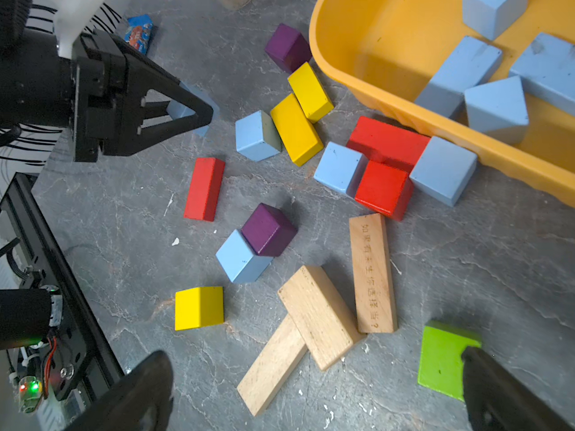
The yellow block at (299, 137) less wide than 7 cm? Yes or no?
Yes
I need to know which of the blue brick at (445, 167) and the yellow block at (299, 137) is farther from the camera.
the yellow block
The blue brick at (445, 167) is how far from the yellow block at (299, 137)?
roughly 12.6 cm
